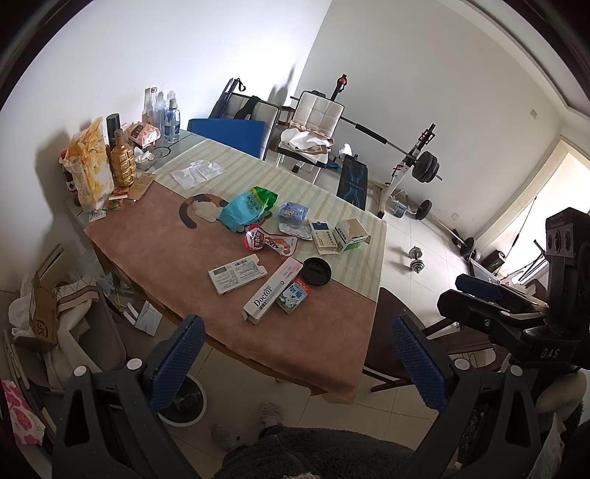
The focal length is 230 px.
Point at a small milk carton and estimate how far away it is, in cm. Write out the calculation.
Pixel: (294, 296)
Edges: (281, 308), (305, 283)
Span in the image = √((305 - 281)² + (308 - 283)²) = 35 px
Real span ≈ 9.2 cm
Distance from the camera = focal length × real span / span in the image = 230 × 9.2 / 35 = 60.5 cm
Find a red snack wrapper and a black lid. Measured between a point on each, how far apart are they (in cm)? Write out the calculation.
Red snack wrapper: pixel (269, 241), depth ≈ 66.9 cm
Black lid: pixel (316, 272), depth ≈ 66.2 cm
Offset across the image ≈ 16.7 cm
Depth offset = 66.9 - 66.2 = 0.7 cm
Total distance = √(offset across the image² + depth offset²) = √(16.7² + 0.7²) = 16.7 cm
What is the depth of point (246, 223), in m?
0.669
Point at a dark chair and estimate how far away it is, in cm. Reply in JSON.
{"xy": [383, 335], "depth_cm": 93.4}
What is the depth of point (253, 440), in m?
0.822
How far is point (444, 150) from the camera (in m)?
2.041
